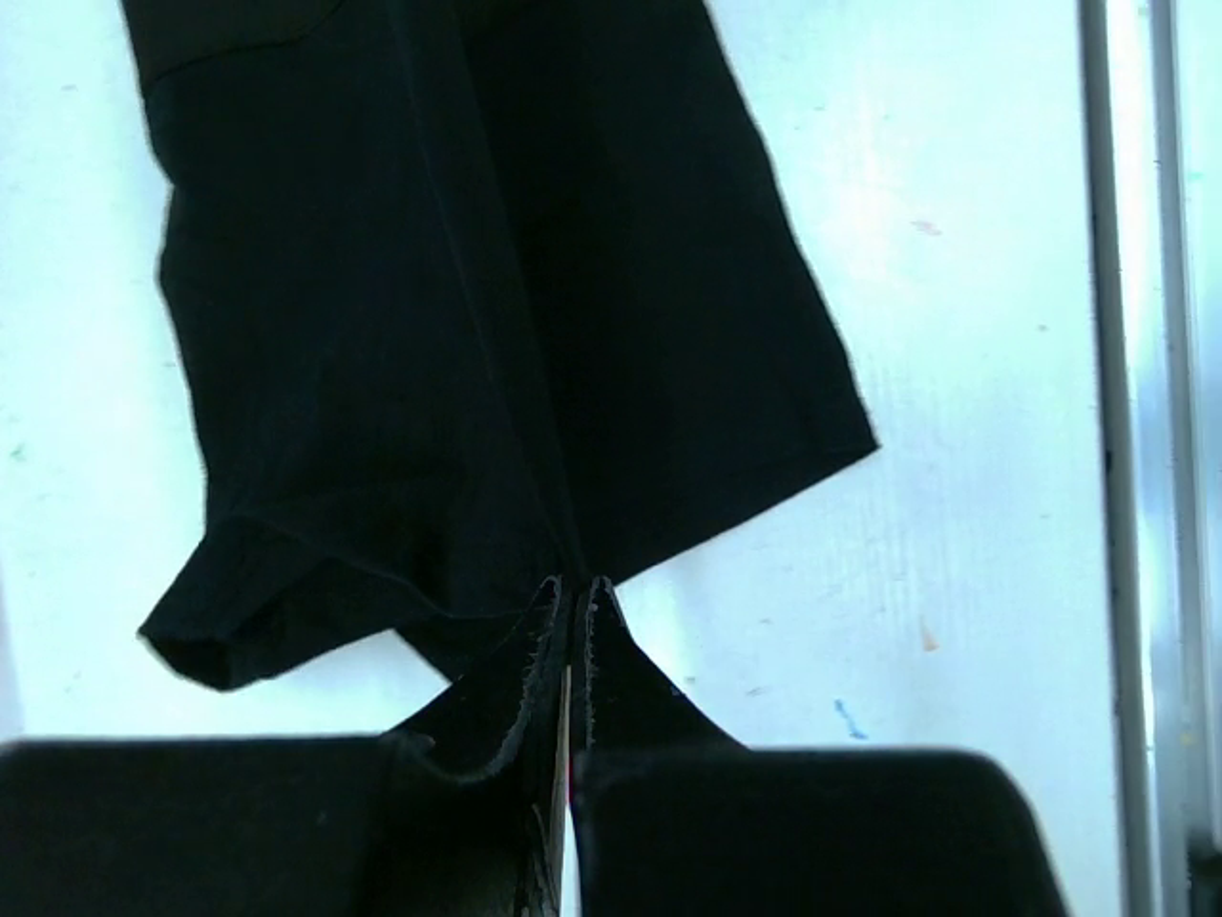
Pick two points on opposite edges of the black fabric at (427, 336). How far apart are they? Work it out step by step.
Real span ≈ 21.8 cm
Endpoints: (181, 343), (831, 327)
Apparent span = √((831 - 181)² + (343 - 327)²) = 650 px
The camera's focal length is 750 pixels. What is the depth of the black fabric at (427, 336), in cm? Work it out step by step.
Depth = focal length · real span / apparent span = 750 · 21.8 / 650 = 25.2 cm
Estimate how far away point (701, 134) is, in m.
0.228
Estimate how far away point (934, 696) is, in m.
0.241
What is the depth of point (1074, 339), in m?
0.228
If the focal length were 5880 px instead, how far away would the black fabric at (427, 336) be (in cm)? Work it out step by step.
Depth = focal length · real span / apparent span = 5880 · 21.8 / 650 = 197.2 cm
